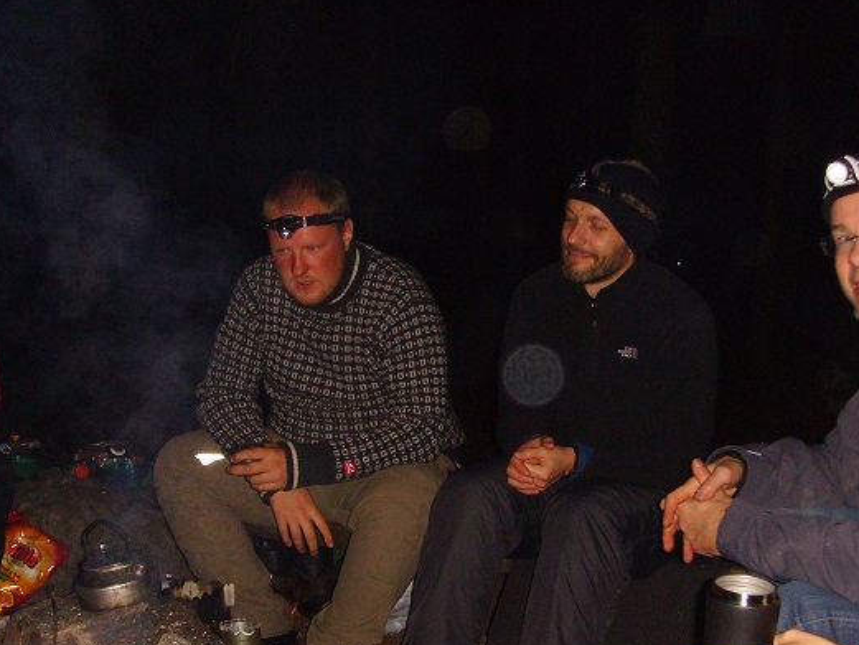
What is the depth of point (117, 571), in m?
2.633
